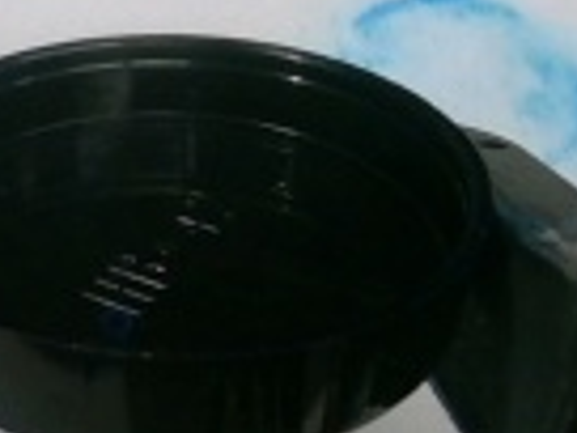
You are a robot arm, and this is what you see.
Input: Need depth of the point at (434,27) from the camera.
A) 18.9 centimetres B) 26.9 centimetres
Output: A
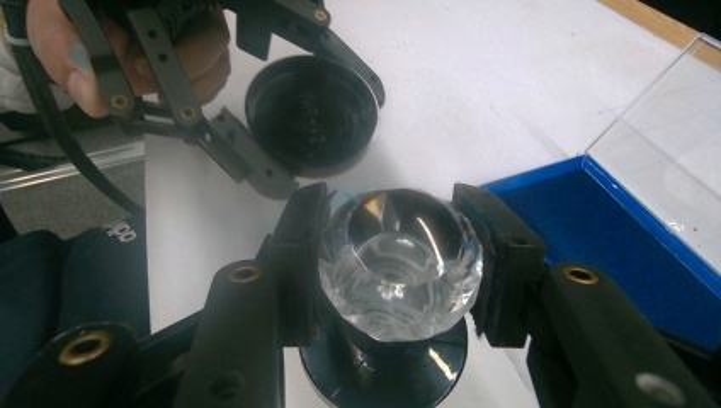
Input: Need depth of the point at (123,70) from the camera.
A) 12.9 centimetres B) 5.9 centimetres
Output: A
